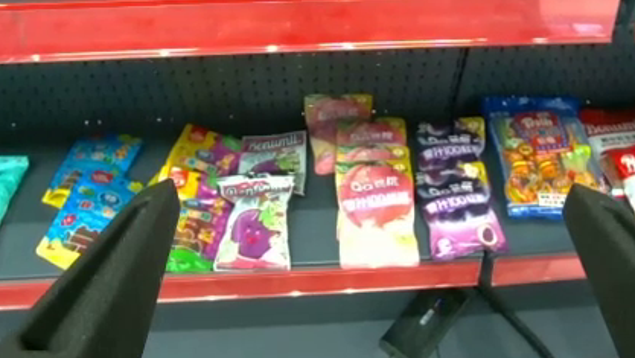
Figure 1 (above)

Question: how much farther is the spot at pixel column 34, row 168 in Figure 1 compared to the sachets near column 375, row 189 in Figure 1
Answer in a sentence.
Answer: I'd say 11.4 centimeters.

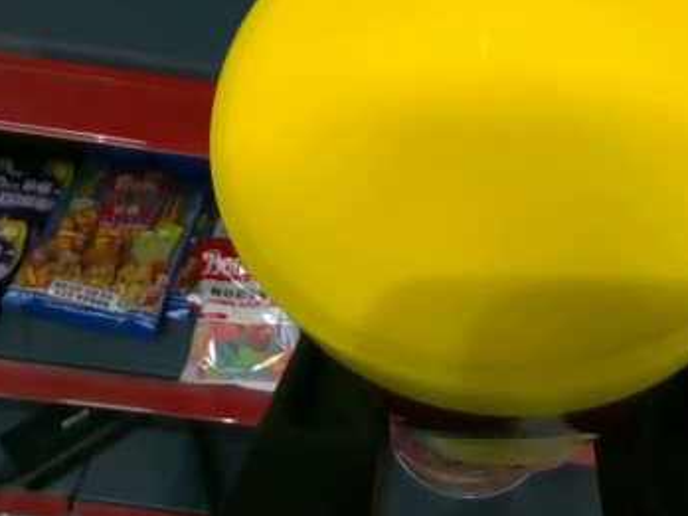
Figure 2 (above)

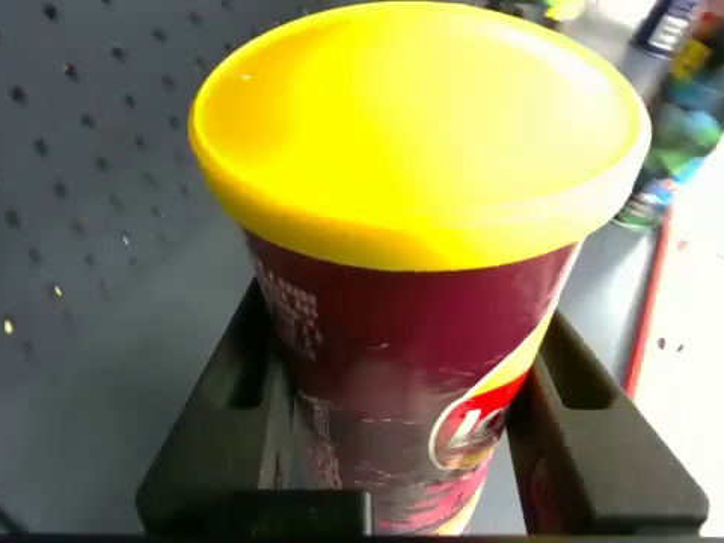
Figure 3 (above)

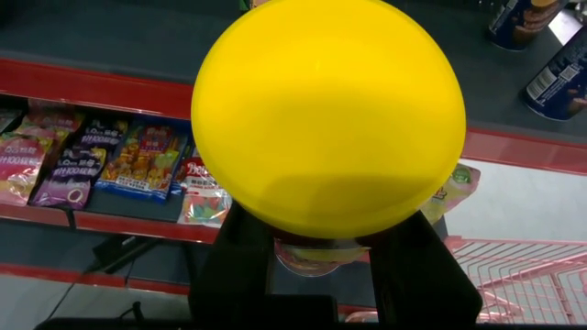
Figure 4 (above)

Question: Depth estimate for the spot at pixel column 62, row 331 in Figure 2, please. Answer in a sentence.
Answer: It's roughly 72.7 centimeters from the lens.

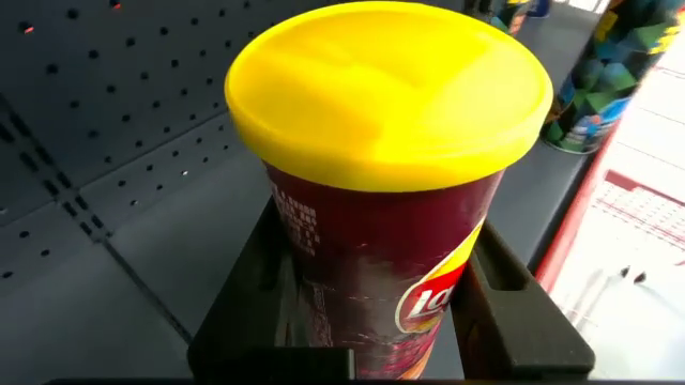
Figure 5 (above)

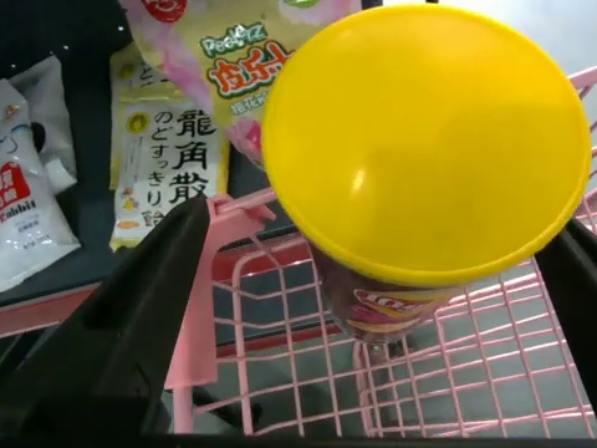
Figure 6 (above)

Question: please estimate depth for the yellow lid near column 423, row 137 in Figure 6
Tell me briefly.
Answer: 8.2 centimeters from the camera.

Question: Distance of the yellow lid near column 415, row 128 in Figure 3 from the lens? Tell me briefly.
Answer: Approximately 6.4 centimeters.

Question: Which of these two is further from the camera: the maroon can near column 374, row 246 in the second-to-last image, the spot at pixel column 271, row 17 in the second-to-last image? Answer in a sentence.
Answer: The farther one is the spot at pixel column 271, row 17 in the second-to-last image.

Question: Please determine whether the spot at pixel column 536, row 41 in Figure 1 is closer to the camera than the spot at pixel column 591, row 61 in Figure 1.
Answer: yes

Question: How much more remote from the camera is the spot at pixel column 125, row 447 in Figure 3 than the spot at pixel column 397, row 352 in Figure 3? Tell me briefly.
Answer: 18.2 centimeters more distance.

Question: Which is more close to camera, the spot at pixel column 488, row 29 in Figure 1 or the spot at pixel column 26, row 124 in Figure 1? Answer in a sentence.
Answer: The closer one is the spot at pixel column 488, row 29 in Figure 1.

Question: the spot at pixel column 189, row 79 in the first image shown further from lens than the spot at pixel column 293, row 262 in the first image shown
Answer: yes

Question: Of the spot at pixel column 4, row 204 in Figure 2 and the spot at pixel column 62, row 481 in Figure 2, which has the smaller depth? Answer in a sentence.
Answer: The spot at pixel column 4, row 204 in Figure 2 is closer.

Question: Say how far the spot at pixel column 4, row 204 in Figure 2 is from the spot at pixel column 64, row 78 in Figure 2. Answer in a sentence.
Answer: It's about 51.1 centimeters.

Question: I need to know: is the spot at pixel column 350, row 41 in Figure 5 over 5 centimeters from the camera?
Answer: yes

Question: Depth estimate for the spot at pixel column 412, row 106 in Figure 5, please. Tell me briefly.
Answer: Around 6.2 centimeters.

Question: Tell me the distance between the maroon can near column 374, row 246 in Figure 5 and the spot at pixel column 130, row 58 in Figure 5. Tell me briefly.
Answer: Roughly 26.8 centimeters.

